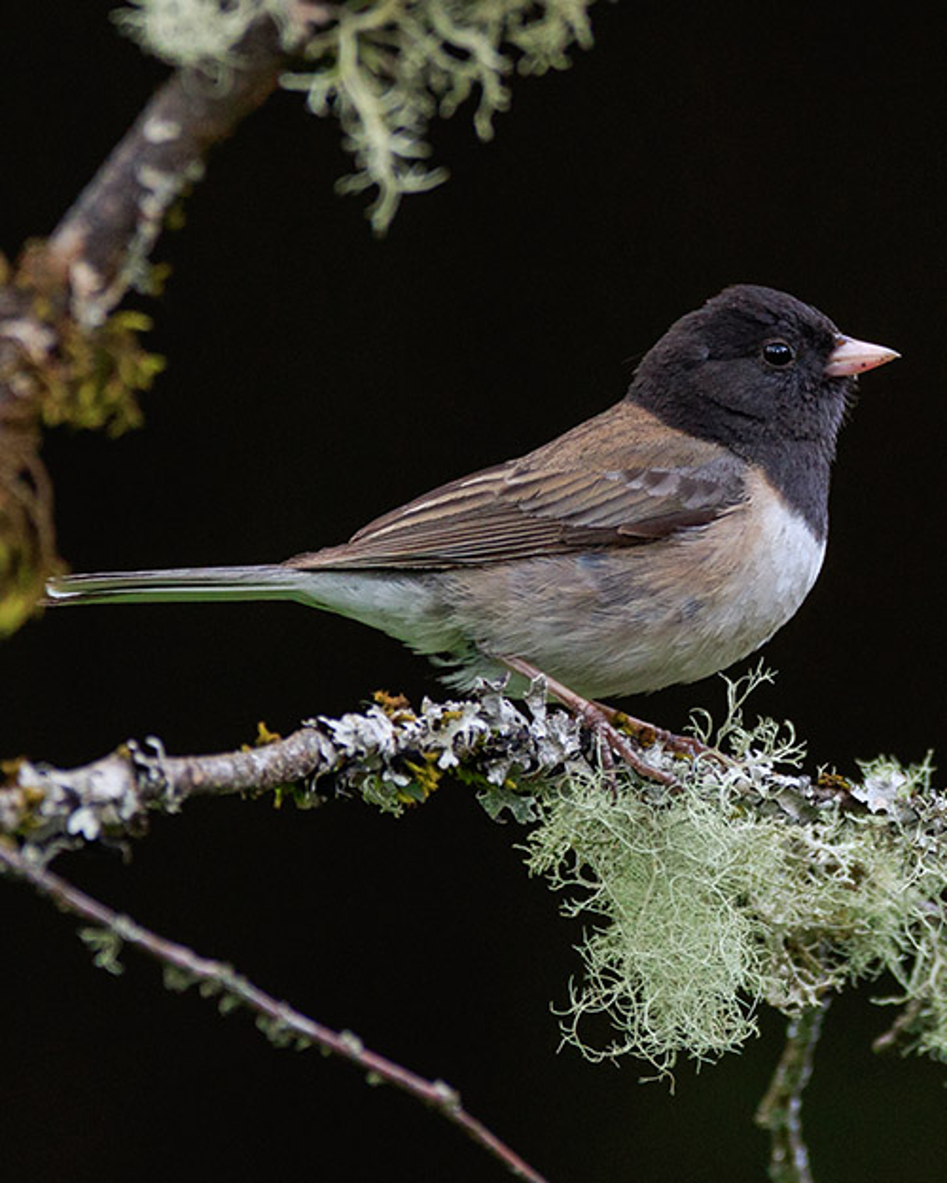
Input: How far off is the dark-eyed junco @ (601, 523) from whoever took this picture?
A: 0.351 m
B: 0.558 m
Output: A
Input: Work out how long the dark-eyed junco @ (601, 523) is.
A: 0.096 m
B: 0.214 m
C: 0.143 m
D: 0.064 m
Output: C
